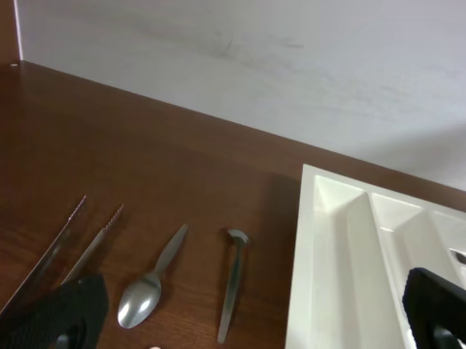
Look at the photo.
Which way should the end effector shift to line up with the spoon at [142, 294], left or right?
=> left
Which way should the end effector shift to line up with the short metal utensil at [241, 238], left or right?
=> left
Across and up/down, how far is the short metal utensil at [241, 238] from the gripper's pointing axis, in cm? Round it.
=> left: 2 centimeters and down: 15 centimeters
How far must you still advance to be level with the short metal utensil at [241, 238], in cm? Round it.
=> 21 centimeters
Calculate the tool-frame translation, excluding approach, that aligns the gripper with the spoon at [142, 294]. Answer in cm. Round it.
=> left: 9 centimeters and down: 13 centimeters
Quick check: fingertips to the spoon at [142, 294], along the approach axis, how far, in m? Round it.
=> 0.12 meters
